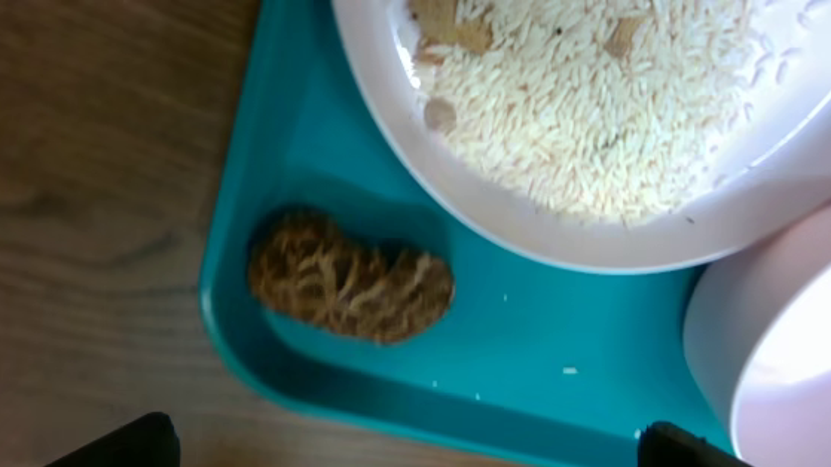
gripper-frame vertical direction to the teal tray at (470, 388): down
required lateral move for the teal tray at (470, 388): right
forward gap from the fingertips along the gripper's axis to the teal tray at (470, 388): 3.6 in
